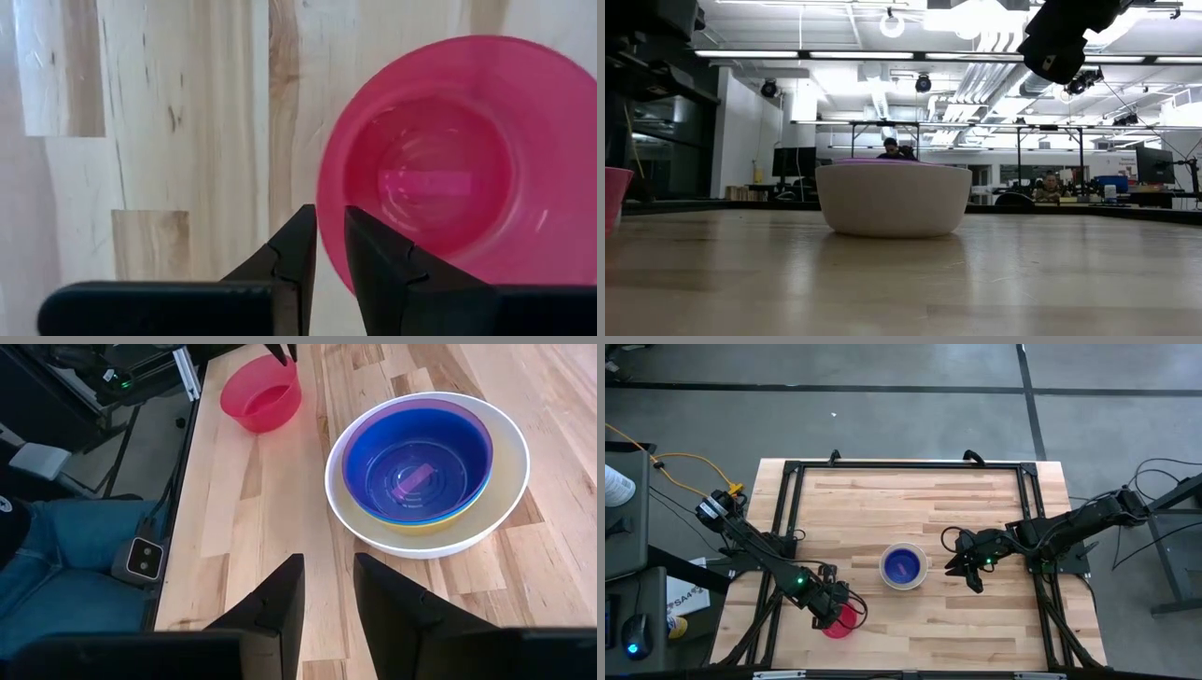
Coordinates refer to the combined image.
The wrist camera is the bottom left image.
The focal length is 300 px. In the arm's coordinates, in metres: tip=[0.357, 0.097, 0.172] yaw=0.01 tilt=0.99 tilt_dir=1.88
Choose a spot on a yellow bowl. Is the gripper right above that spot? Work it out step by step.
Yellow bowl: at (438, 524)
Where the gripper would land: (405, 643)
Error right in the image: about 0.044 m
Error up in the image: about 0.069 m
Image right, in the arm's axes = (cos(yaw), sin(yaw)) = (cos(0.01), sin(0.01)) = (1.000, 0.010)
Image up, in the arm's axes = (-sin(yaw), cos(yaw)) = (-0.010, 1.000)
Move = error right * image right + error up * image up = 0.044 * (1.000, 0.010) + 0.069 * (-0.010, 1.000) = (0.043, 0.069) m
New position = tip + move = (0.357, 0.097) + (0.043, 0.069) = (0.400, 0.166) m
Length of the move = sqrt(0.043^2 + 0.069^2) = 0.081 m
Lined up (within 0.02 m)? 0.081 >= 0.02, so no
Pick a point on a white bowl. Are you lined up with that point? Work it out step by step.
White bowl: at (512, 484)
Where the gripper would land: (405, 643)
Error right in the image: about 0.099 m
Error up in the image: about 0.091 m
Image right, in the arm's axes = (cos(yaw), sin(yaw)) = (cos(0.01), sin(0.01)) = (1.000, 0.010)
Image up, in the arm's axes = (-sin(yaw), cos(yaw)) = (-0.010, 1.000)
Move = error right * image right + error up * image up = 0.099 * (1.000, 0.010) + 0.091 * (-0.010, 1.000) = (0.098, 0.092) m
New position = tip + move = (0.357, 0.097) + (0.098, 0.092) = (0.455, 0.189) m
Length of the move = sqrt(0.098^2 + 0.092^2) = 0.134 m
Lined up (within 0.02 m)? 0.134 >= 0.02, so no
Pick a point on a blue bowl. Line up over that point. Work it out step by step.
Blue bowl: at (383, 456)
Where the gripper would land: (405, 643)
Error right in the image: about 0.013 m, ignoring height (the point only appears left of the landing spot because of the viewpoint)
Error up in the image: about 0.163 m
Image right, in the arm's axes = (cos(yaw), sin(yaw)) = (cos(0.01), sin(0.01)) = (1.000, 0.010)
Image up, in the arm's axes = (-sin(yaw), cos(yaw)) = (-0.010, 1.000)
Move = error right * image right + error up * image up = 0.013 * (1.000, 0.010) + 0.163 * (-0.010, 1.000) = (0.011, 0.163) m
New position = tip + move = (0.357, 0.097) + (0.011, 0.163) = (0.368, 0.260) m
Length of the move = sqrt(0.011^2 + 0.163^2) = 0.163 m
Lined up before moving (within 0.02 m)? 0.163 >= 0.02, so no
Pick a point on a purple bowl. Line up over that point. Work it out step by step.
Purple bowl: at (438, 407)
Where the gripper would land: (405, 643)
Error right in the image: about 0.070 m
Error up in the image: about 0.180 m
Image right, in the arm's axes = (cos(yaw), sin(yaw)) = (cos(0.01), sin(0.01)) = (1.000, 0.010)
Image up, in the arm's axes = (-sin(yaw), cos(yaw)) = (-0.010, 1.000)
Move = error right * image right + error up * image up = 0.070 * (1.000, 0.010) + 0.180 * (-0.010, 1.000) = (0.068, 0.181) m
New position = tip + move = (0.357, 0.097) + (0.068, 0.181) = (0.425, 0.278) m
Length of the move = sqrt(0.068^2 + 0.181^2) = 0.193 m
Lined up before moving (within 0.02 m)? 0.193 >= 0.02, so no
